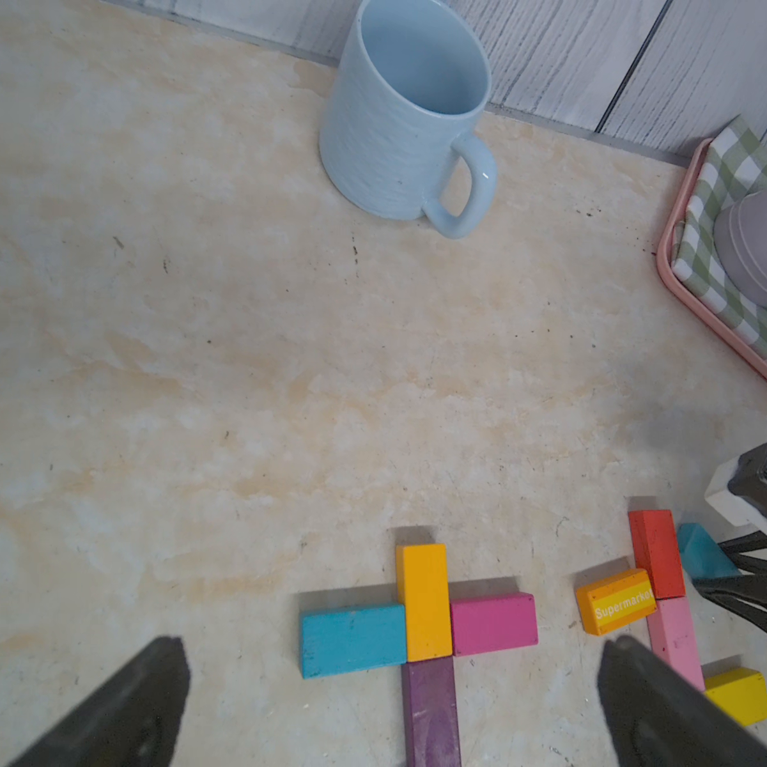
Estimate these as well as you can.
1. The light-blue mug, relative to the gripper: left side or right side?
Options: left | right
right
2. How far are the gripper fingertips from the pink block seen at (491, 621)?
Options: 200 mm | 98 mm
200 mm
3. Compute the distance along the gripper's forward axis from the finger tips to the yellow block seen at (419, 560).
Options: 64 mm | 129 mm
129 mm
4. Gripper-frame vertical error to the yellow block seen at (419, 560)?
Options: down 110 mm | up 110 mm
down 110 mm
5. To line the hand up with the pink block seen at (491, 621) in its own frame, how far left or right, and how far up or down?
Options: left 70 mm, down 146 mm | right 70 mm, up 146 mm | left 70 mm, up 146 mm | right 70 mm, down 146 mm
right 70 mm, down 146 mm
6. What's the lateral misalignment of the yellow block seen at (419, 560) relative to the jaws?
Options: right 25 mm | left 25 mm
right 25 mm
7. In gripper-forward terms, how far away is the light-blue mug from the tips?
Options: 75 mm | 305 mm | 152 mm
305 mm
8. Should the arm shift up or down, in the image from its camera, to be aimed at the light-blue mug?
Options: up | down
up
